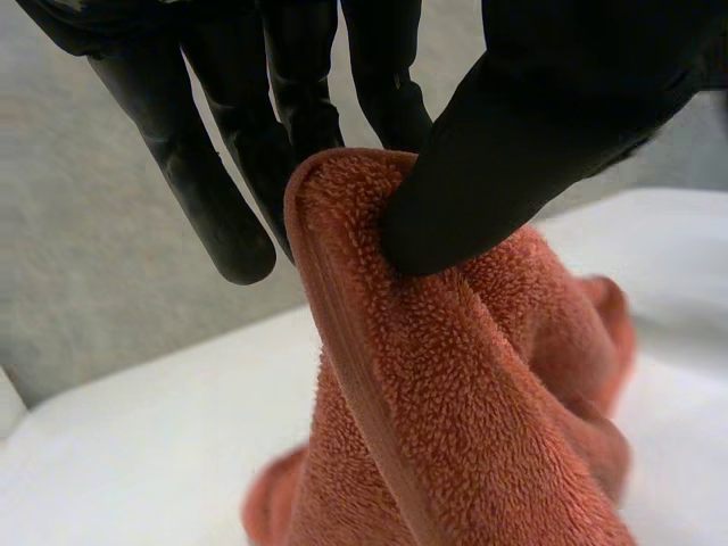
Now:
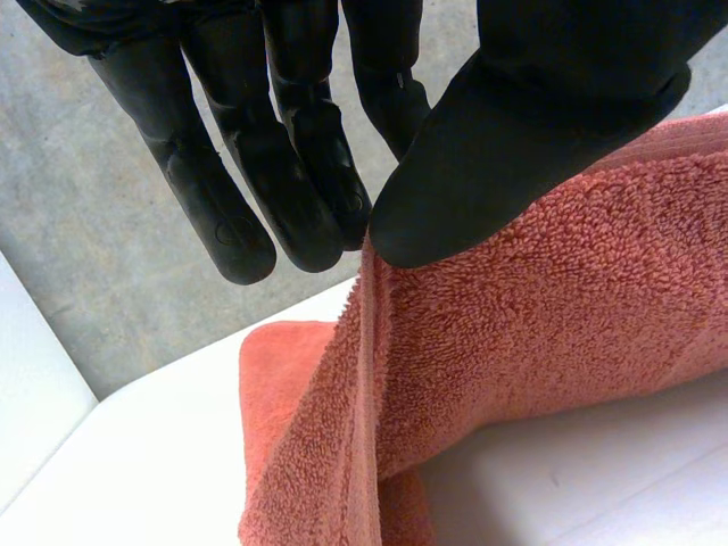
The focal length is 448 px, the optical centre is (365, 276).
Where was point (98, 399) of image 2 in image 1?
[27, 408]
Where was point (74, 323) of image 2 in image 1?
[10, 338]
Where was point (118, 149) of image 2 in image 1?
[68, 188]
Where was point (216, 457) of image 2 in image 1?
[133, 493]
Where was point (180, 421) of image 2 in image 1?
[105, 449]
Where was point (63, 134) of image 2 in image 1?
[14, 169]
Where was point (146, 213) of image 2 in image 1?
[89, 246]
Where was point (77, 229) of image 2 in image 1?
[21, 255]
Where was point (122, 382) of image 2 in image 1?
[52, 392]
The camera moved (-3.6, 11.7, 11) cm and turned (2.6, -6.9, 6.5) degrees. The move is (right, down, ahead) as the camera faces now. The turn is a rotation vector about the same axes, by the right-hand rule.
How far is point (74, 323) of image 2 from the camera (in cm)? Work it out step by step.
Match in image 1: (10, 338)
Lens distortion: small
Without the rotation = (10, 338) rotated by (-2.6, 6.9, -6.5) degrees = (97, 387)
Disparity in y = 387 - 323 = 64 px
Pixels from centre = 387 - 276 = 111 px
Depth = (focal length * move down - pixels from centre * move ahead) / disparity = (448 * 11.7 - 111 * 11) / 64 = (5241.6 - 1221) / 64 = 4020.6 / 64 = 62.8 cm
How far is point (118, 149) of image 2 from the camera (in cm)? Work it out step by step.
Match in image 1: (68, 188)
Lens distortion: small
Without the rotation = (68, 188) rotated by (-2.6, 6.9, -6.5) degrees = (135, 243)
Disparity in y = 243 - 149 = 94 px
Pixels from centre = 243 - 276 = -33 px
Depth = (focal length * move down - pixels from centre * move ahead) / disparity = (448 * 11.7 - (-33) * 11) / 94 = (5241.6 - (-363)) / 94 = 5604.6 / 94 = 59.6 cm
